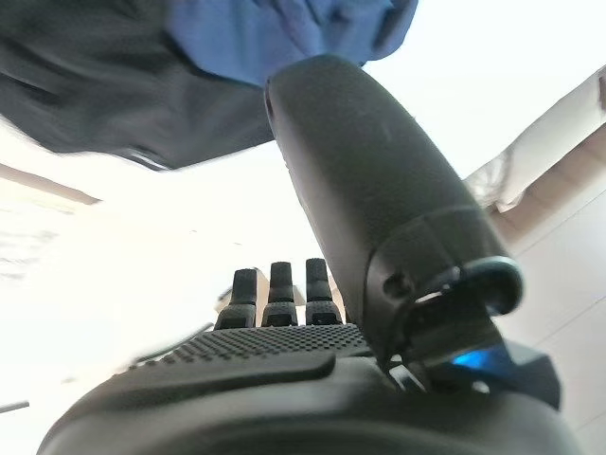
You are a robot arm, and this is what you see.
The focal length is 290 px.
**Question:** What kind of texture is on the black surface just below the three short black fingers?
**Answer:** A fine grid of small raised bumps

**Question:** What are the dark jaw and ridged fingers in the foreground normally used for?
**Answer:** They are normally used for gripping and picking things up.

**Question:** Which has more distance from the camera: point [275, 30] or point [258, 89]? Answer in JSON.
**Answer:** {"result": "point [258, 89]"}

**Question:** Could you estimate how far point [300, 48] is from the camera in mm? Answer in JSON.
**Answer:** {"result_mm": 308}

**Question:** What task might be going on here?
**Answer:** Possibly handling clothes or fabric

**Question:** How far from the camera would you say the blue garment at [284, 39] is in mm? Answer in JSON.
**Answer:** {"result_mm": 296}

